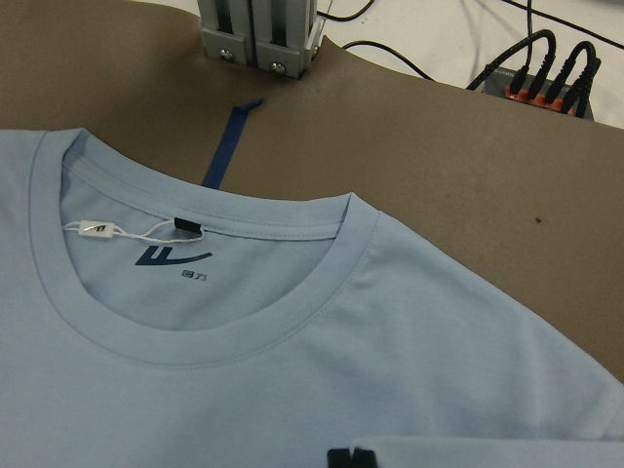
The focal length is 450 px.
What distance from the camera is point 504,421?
21.8 centimetres

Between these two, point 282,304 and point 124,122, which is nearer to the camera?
point 282,304

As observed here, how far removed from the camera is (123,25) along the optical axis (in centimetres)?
29.5

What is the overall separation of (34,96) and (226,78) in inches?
4.57

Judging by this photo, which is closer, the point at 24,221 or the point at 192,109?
the point at 24,221

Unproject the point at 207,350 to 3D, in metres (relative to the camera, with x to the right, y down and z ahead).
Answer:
(-0.052, 0.058, 0.223)

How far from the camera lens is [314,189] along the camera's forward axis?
0.260 metres

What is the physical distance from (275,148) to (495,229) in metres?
0.135

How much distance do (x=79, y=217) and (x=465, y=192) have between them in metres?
0.218

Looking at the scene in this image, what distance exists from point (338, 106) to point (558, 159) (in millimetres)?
138

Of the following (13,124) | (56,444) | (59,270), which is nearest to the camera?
(56,444)

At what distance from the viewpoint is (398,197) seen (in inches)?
10.25

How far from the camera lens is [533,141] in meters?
0.279

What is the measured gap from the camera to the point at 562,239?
0.256 meters

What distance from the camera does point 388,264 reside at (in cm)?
24.3

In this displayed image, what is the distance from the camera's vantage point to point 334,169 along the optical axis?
265 mm

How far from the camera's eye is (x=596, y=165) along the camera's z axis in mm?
275

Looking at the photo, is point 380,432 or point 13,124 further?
point 13,124

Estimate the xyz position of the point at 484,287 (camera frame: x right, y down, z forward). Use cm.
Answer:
(9.2, 2.9, 24.2)

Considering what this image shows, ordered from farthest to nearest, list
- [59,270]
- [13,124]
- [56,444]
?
[13,124]
[59,270]
[56,444]

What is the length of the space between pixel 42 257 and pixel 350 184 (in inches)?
6.73

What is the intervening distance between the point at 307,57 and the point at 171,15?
10.4 cm

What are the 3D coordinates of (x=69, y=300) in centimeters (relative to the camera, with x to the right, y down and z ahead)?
(-12.4, 3.5, 22.9)
